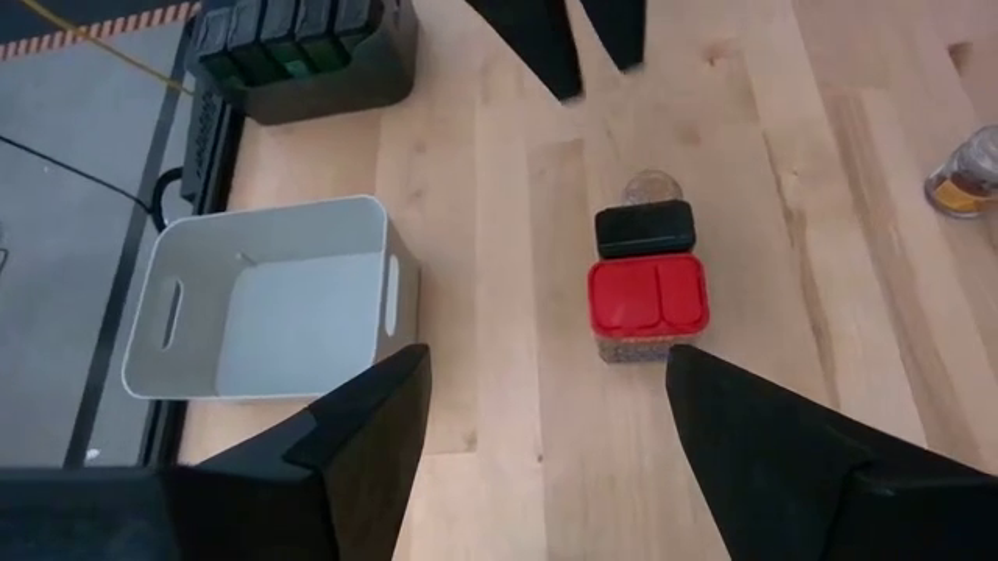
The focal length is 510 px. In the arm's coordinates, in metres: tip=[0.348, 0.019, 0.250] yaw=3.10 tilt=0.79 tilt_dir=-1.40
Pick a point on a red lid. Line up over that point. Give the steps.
Red lid: pixel (646, 289)
Spot straight below the gripper: (600, 466)
Offset right in the image ≈ 0.035 m
Offset up in the image ≈ 0.089 m
Image right, in the arm's axes = (cos(yaw), sin(yaw)) = (cos(3.10), sin(3.10)) = (-0.999, 0.042)
Image up, in the arm's axes = (-sin(yaw), cos(yaw)) = (-0.042, -0.999)
Move = offset right · image right + offset up · image up = 0.035 · (-0.999, 0.042) + 0.089 · (-0.042, -0.999) = (-0.039, -0.087) m
New position = tip + move = (0.348, 0.019) + (-0.039, -0.087) = (0.309, -0.068) m
Length of the move = √((-0.039)² + (-0.087)²) = 0.095 m
Lined up before moving (within 0.02 m)? 0.095 ≥ 0.02, so no
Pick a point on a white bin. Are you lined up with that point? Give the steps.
White bin: pixel (283, 287)
Spot straight below the gripper: (600, 466)
Offset right in the image ≈ -0.259 m
Offset up in the image ≈ 0.150 m
Image right, in the arm's axes = (cos(yaw), sin(yaw)) = (cos(3.10), sin(3.10)) = (-0.999, 0.042)
Image up, in the arm's axes = (-sin(yaw), cos(yaw)) = (-0.042, -0.999)
Move = offset right · image right + offset up · image up = -0.259 · (-0.999, 0.042) + 0.150 · (-0.042, -0.999) = (0.252, -0.161) m
New position = tip + move = (0.348, 0.019) + (0.252, -0.161) = (0.600, -0.142) m
Length of the move = √(0.252² + (-0.161)²) = 0.299 m
Lined up (within 0.02 m)? 0.299 ≥ 0.02, so no
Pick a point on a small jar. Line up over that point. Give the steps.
Small jar: pixel (961, 186)
Spot straight below the gripper: (600, 466)
Offset right in the image ≈ 0.243 m
Offset up in the image ≈ 0.161 m
Image right, in the arm's axes = (cos(yaw), sin(yaw)) = (cos(3.10), sin(3.10)) = (-0.999, 0.042)
Image up, in the arm's axes = (-sin(yaw), cos(yaw)) = (-0.042, -0.999)
Move = offset right · image right + offset up · image up = 0.243 · (-0.999, 0.042) + 0.161 · (-0.042, -0.999) = (-0.250, -0.151) m
New position = tip + move = (0.348, 0.019) + (-0.250, -0.151) = (0.098, -0.132) m
Length of the move = √((-0.250)² + (-0.151)²) = 0.292 m
Lined up before moving (within 0.02 m)? 0.292 ≥ 0.02, so no
